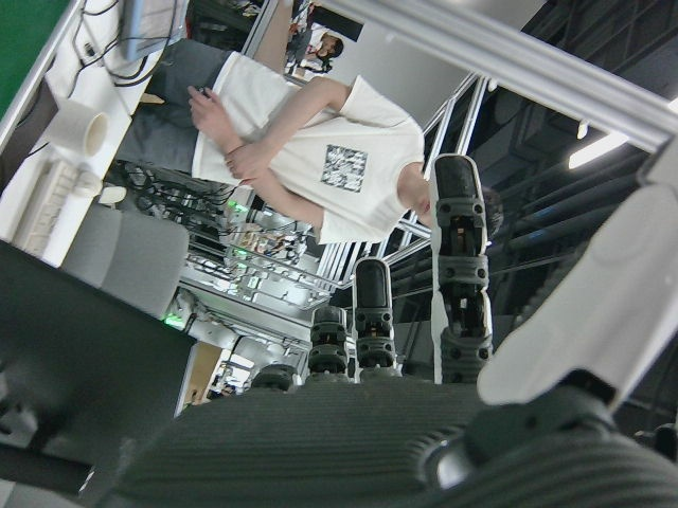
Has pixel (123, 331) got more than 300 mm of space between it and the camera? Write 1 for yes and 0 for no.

1

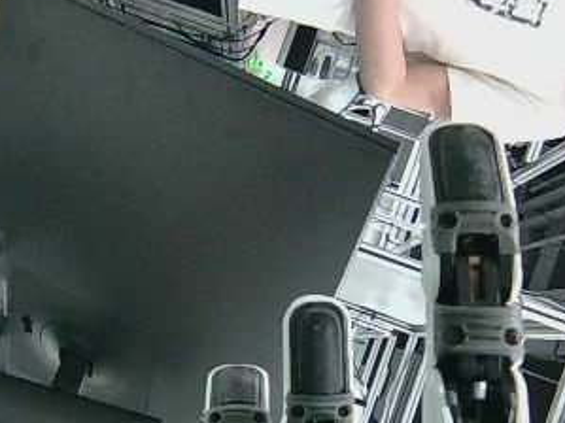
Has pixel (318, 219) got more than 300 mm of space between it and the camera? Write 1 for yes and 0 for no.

1

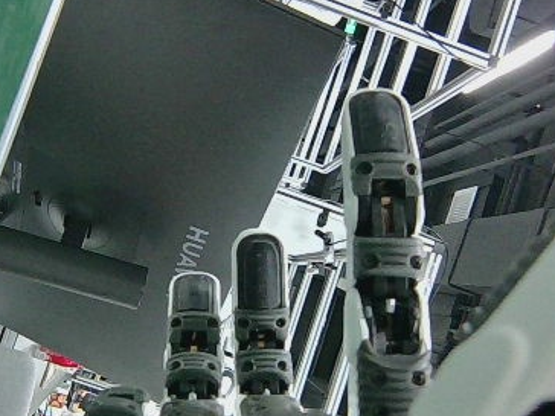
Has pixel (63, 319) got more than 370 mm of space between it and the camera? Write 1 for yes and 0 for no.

1

